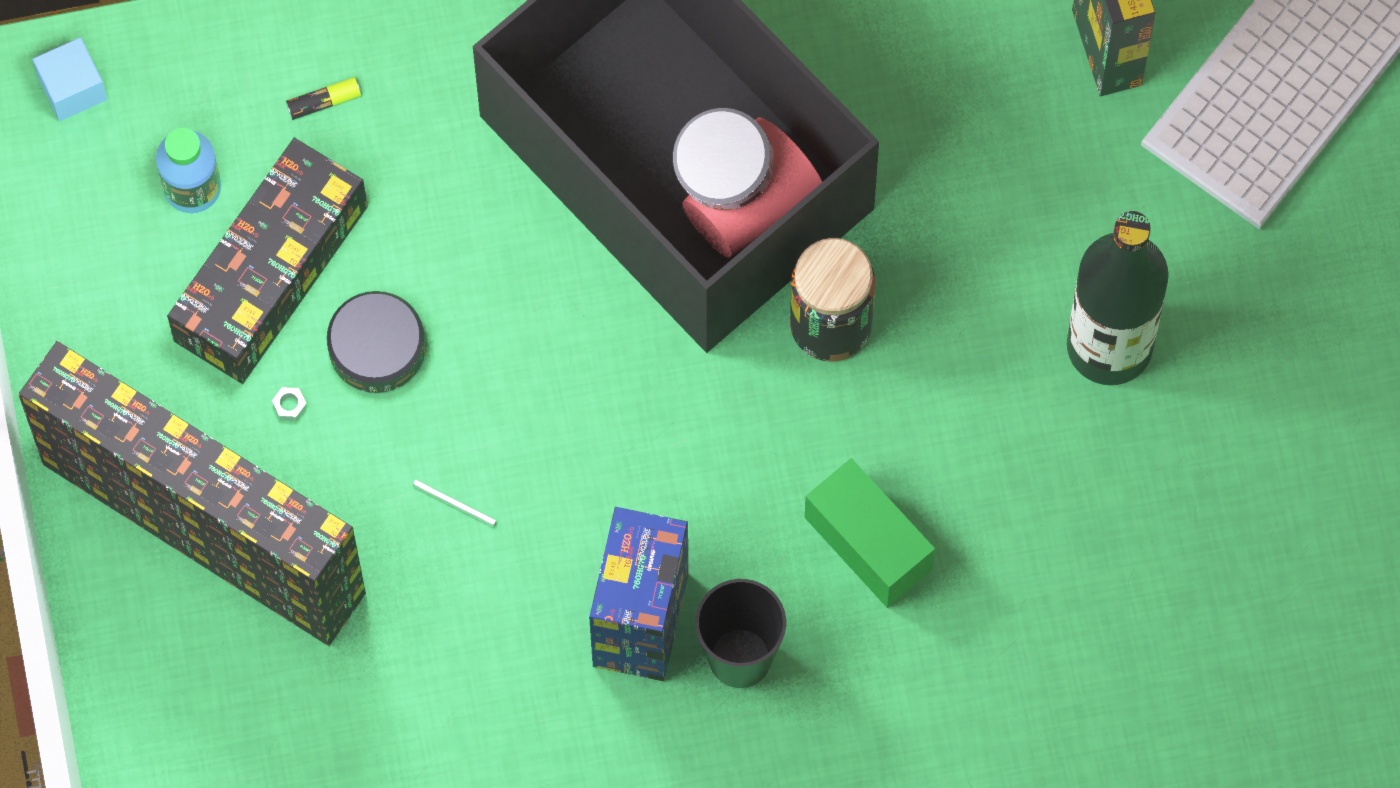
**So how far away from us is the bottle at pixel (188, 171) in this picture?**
Roughly 5.23 metres from the viewpoint.

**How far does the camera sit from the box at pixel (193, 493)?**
The box at pixel (193, 493) sits about 5.02 metres away.

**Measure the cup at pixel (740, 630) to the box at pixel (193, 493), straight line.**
approx 0.50 metres

